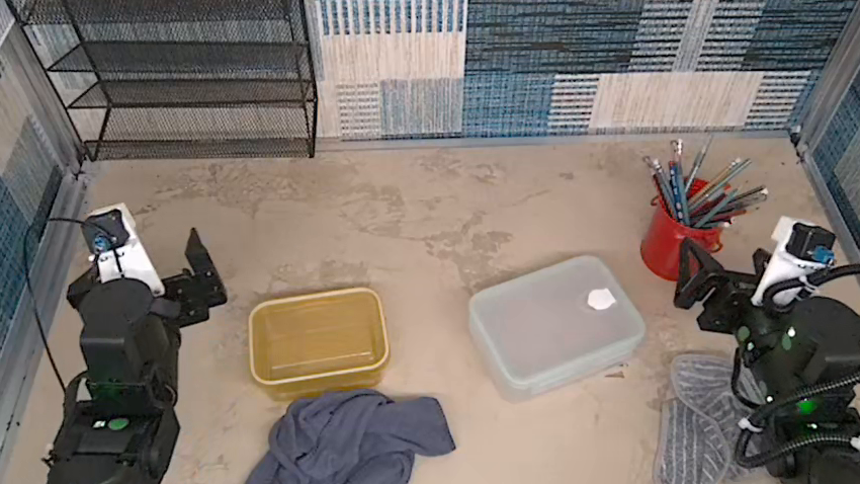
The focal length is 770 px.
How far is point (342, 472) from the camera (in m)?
0.874
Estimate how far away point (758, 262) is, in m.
0.864
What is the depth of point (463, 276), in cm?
106.9
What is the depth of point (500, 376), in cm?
90.5
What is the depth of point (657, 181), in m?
0.986
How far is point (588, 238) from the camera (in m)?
1.113
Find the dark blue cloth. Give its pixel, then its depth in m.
(324, 457), 0.861 m
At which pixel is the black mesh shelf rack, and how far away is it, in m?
(146, 42), 1.113 m
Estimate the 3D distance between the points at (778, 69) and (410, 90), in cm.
56.5
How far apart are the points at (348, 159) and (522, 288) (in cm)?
38.7
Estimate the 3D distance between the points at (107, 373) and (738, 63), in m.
0.997
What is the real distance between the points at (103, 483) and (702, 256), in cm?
59.1
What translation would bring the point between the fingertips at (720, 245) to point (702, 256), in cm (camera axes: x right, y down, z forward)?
-4.6, 0.9, -6.9
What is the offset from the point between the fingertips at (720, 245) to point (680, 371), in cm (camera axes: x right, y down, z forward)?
-2.0, 15.4, 7.2
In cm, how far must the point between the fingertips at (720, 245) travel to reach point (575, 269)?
19.8
